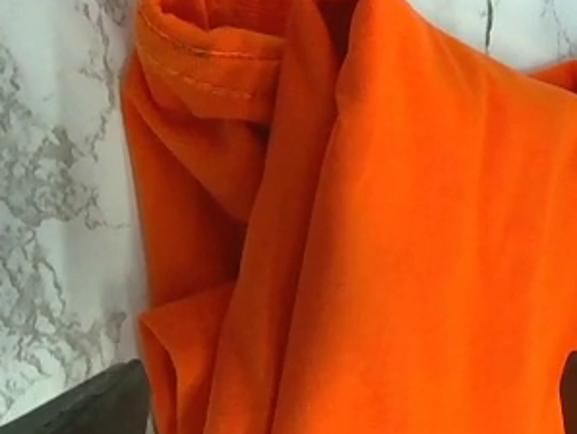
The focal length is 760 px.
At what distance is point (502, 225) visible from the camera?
213 mm

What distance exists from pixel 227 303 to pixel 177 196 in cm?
2.7

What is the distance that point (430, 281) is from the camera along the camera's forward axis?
185 mm

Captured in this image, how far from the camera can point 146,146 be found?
0.571 ft

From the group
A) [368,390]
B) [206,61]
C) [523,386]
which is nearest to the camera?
[206,61]

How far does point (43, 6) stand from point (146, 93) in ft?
0.084

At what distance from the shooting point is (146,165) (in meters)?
0.175

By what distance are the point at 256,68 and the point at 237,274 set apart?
51 millimetres

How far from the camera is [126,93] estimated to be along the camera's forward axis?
0.171 m

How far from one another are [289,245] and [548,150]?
111mm

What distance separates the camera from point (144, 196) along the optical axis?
17.7cm

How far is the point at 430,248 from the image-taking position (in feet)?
0.600

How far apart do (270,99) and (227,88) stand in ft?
0.034

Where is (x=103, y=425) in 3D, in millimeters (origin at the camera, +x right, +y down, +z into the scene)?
(-30, 34, 125)

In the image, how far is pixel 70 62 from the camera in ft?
0.538

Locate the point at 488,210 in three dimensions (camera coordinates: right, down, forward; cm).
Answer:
(5.5, -0.2, 20.6)

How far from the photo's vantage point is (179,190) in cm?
17.7

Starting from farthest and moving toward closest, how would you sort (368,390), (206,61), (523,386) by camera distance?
(523,386), (368,390), (206,61)

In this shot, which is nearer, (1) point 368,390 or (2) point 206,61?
(2) point 206,61

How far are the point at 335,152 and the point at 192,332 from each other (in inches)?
2.04

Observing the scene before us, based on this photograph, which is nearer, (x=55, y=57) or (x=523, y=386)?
(x=55, y=57)

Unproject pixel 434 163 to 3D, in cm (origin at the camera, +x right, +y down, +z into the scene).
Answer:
(3.5, -1.2, 17.8)

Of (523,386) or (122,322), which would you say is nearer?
(122,322)
